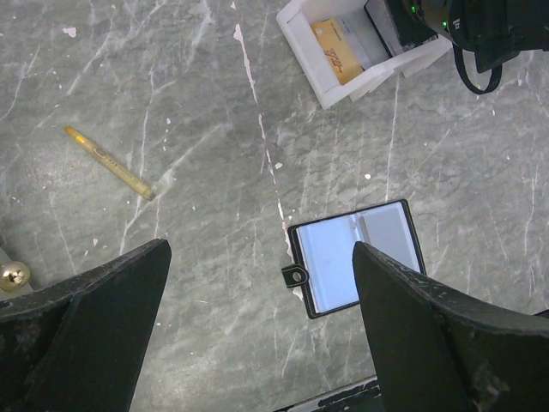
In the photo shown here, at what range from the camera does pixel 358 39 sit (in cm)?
43.3

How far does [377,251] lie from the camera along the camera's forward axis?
0.412 ft

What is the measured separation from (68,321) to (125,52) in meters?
0.36

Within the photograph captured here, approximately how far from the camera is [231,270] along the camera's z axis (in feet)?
1.17

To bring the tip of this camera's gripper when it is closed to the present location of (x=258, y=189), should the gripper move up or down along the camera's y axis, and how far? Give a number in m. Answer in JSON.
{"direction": "up", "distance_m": 0.040}

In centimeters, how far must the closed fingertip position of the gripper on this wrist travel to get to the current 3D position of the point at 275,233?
22.3

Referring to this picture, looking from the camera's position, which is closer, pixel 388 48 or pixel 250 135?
pixel 250 135

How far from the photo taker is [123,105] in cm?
35.2

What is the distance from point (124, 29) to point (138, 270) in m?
0.35

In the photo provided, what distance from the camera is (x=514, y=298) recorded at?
17.17 inches

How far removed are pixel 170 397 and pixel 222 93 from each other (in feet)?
1.06

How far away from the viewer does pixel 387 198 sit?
1.350 ft

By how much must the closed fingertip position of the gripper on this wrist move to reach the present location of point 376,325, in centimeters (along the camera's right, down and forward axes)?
(3.4, 2.2, -3.4)

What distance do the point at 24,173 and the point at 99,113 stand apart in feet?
0.30

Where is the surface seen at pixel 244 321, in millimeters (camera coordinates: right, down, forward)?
(-31, 119, 352)

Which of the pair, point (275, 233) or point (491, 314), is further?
point (275, 233)

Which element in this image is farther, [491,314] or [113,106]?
[113,106]

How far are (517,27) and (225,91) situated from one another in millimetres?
272

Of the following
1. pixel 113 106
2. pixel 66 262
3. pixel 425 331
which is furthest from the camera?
pixel 113 106

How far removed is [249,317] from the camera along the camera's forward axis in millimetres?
354

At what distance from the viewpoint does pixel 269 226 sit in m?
0.37

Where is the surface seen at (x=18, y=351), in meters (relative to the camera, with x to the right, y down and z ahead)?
(-0.048, 0.027, 0.063)

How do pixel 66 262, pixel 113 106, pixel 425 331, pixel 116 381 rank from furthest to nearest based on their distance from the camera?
1. pixel 113 106
2. pixel 66 262
3. pixel 116 381
4. pixel 425 331

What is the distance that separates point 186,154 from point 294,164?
0.12 meters

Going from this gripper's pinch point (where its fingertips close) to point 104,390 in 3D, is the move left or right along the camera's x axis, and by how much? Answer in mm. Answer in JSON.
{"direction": "left", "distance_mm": 49}

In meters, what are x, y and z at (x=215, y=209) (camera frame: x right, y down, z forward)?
(-0.062, 0.001, 0.360)

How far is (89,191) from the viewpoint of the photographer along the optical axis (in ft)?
1.09
